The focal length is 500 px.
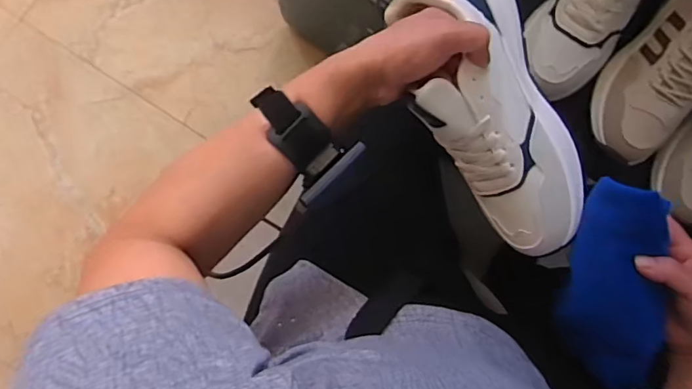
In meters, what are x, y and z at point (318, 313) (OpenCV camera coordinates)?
(-0.023, 0.108, 0.457)

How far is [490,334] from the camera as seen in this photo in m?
0.440

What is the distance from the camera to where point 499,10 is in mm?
435

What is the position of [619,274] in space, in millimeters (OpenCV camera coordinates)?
(232, 68, 403)

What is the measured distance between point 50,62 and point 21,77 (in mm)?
63

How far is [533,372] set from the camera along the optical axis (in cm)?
44.5

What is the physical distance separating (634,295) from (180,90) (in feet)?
3.152

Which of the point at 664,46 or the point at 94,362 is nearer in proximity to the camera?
the point at 94,362

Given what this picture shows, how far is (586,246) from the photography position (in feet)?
1.372

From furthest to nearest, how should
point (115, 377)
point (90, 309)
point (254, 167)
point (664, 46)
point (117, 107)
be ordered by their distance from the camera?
point (117, 107)
point (664, 46)
point (254, 167)
point (90, 309)
point (115, 377)

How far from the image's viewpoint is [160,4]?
111.0 centimetres

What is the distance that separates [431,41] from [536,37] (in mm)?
282

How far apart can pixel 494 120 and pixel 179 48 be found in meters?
0.891

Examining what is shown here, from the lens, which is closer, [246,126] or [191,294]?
[191,294]

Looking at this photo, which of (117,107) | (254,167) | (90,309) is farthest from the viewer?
(117,107)

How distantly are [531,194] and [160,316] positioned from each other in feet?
1.006

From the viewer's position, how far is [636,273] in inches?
15.54

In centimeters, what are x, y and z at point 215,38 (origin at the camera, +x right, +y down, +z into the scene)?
(-27.8, -33.9, 111.1)

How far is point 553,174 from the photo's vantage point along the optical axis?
417 mm

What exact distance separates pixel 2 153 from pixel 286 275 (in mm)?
886

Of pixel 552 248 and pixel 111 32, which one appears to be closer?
pixel 552 248

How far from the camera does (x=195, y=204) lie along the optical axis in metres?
0.341

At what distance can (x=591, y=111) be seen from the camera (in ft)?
1.957
